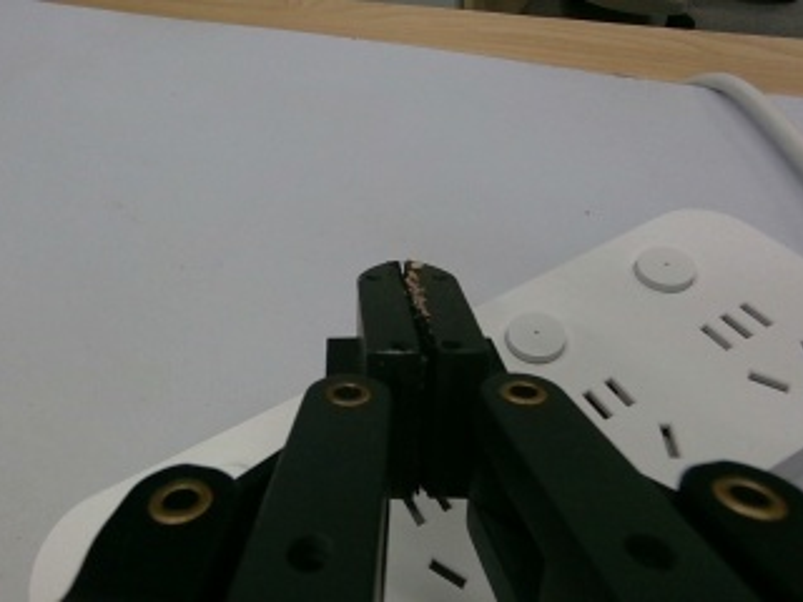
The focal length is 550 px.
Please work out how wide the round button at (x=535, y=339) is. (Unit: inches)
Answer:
0.6 in
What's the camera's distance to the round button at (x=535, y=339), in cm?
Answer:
14.2 cm
